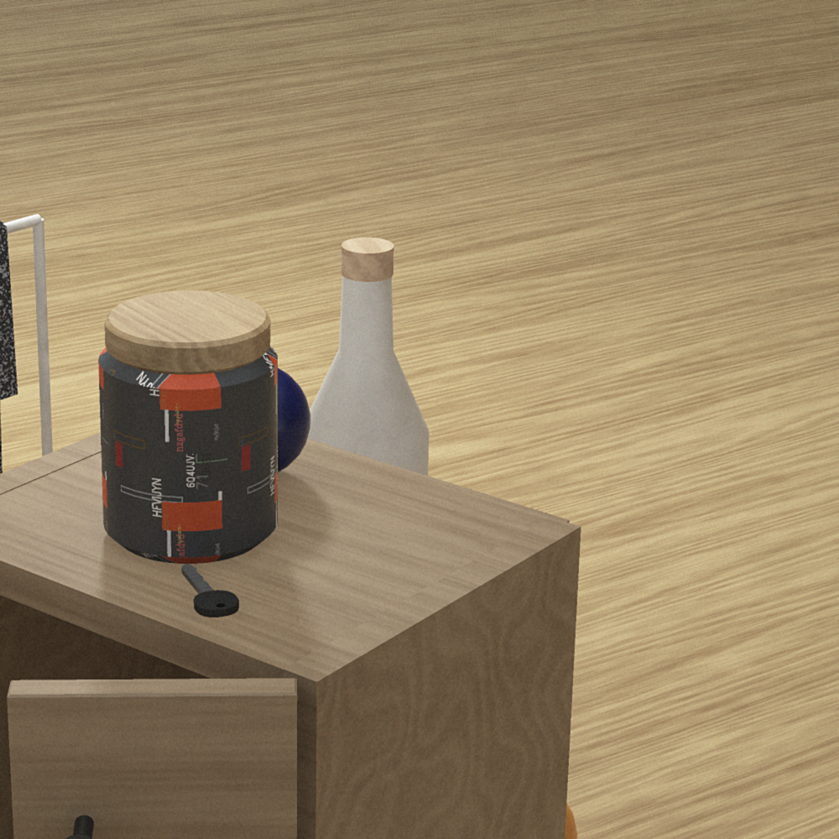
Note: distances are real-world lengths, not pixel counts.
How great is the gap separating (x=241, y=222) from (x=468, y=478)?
26.84 inches

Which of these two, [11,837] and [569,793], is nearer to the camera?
[11,837]

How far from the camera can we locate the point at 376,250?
52.88 inches

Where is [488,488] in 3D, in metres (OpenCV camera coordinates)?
(0.052, 0.052, 1.786)

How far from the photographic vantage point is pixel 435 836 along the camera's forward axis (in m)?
1.071

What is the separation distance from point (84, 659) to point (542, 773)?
247 millimetres

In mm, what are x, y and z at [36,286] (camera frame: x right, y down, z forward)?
(-241, -84, 1488)

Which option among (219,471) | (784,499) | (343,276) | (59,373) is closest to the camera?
(219,471)

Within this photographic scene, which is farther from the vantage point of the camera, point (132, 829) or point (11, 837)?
point (11, 837)

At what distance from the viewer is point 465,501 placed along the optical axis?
1.136m

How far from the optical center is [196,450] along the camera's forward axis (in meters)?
1.038

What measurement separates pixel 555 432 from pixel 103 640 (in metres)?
0.734

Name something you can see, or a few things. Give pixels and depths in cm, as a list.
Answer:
- jar [189, 426]: 103.3 cm

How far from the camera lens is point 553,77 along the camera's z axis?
300.8 cm

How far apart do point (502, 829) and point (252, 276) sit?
1187mm

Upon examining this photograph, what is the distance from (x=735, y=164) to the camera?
2648 mm

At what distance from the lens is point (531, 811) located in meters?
1.139

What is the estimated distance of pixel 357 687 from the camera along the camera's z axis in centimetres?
98.9
